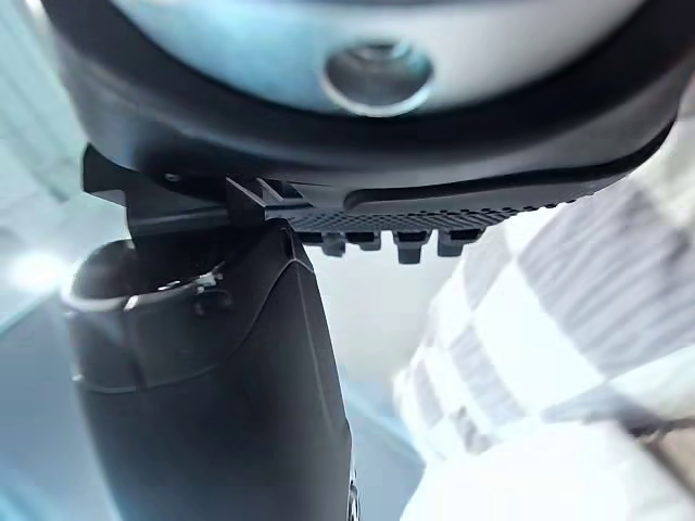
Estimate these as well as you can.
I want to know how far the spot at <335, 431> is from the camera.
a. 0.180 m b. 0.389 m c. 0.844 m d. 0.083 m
d
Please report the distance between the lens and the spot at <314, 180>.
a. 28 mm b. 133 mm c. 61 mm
c
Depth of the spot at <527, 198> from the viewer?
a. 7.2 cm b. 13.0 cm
a
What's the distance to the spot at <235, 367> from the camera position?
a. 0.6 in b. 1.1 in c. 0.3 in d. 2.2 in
d
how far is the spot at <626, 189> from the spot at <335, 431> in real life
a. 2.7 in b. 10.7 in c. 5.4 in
b
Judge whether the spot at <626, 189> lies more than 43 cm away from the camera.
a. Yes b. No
b
